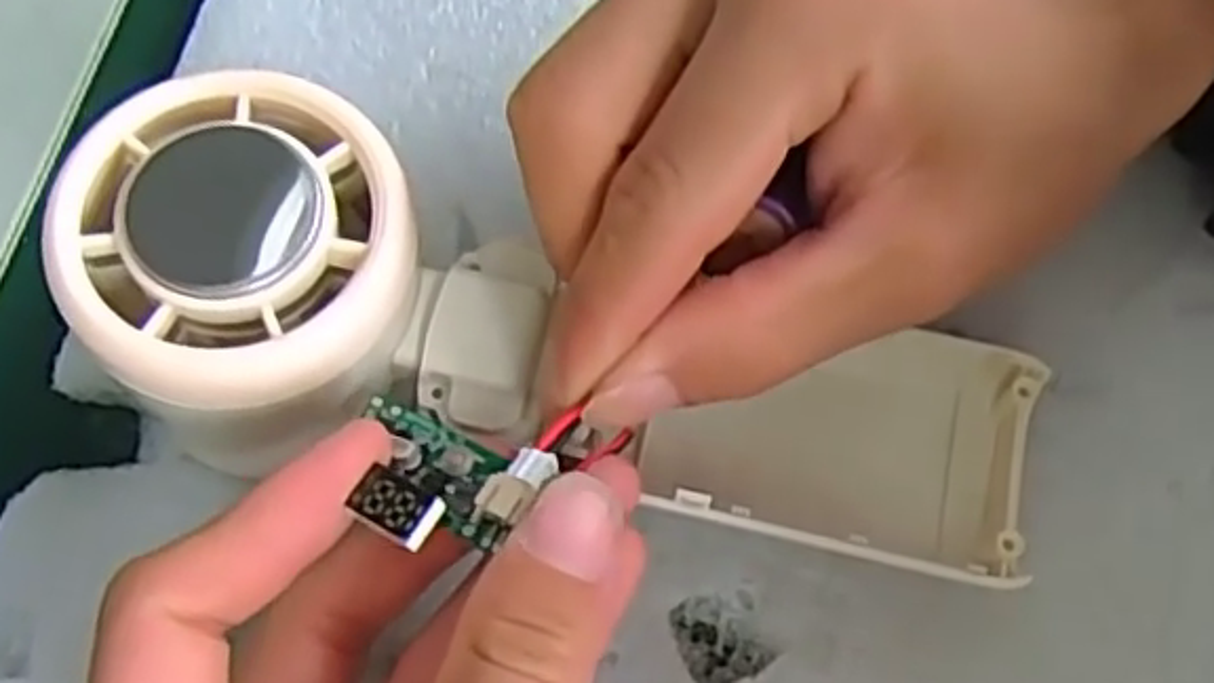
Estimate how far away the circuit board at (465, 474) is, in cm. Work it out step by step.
Opposite edges: (366, 408), (559, 473)
Real span: about 3.1 cm
Apparent span = sqrt((559 - 366)^2 + (473 - 408)^2) = 204 px
Focal length: about 1220 px
Distance = focal length * real span / apparent span = 1220 * 3.1 / 204 = 18.5 cm
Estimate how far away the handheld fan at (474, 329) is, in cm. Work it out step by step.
Opposite edges: (50, 209), (1030, 582)
Real span: about 17.0 cm
Apparent span = sqrt((1030 - 50)^2 + (582 - 209)^2) = 1049 px
Distance = focal length * real span / apparent span = 1220 * 17.0 / 1049 = 19.8 cm
